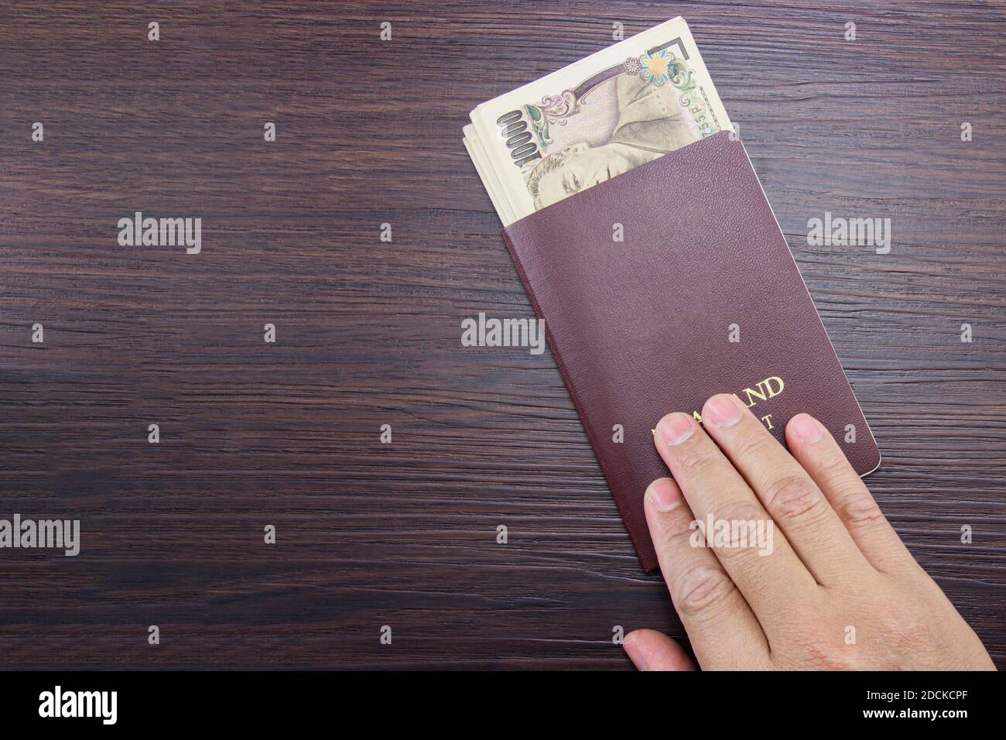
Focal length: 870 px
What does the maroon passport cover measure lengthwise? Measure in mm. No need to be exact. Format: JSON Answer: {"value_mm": 132}
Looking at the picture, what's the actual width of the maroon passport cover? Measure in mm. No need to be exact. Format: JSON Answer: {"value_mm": 89}
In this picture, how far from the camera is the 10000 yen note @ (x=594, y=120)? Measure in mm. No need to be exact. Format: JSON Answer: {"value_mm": 295}
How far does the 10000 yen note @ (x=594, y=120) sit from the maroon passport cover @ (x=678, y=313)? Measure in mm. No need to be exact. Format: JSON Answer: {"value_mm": 72}
